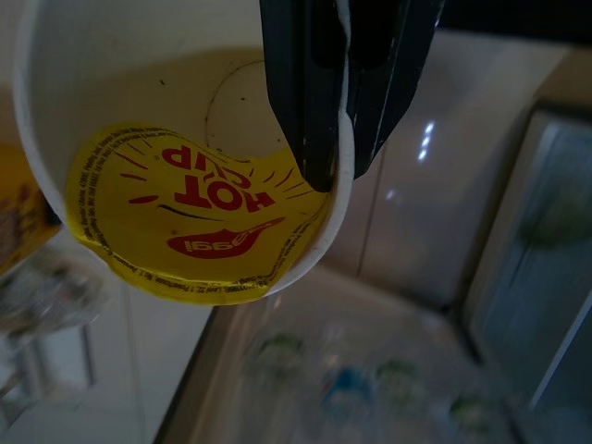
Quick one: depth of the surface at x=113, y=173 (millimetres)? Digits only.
121
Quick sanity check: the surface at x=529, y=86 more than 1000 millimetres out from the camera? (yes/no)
No.
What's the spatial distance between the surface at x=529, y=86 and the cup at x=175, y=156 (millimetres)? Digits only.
763
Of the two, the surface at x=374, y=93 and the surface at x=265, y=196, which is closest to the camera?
surface at x=374, y=93
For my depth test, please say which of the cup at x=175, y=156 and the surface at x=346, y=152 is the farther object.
cup at x=175, y=156
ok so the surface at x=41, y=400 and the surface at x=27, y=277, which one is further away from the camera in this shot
surface at x=41, y=400
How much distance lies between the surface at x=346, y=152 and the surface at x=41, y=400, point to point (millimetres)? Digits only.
1257
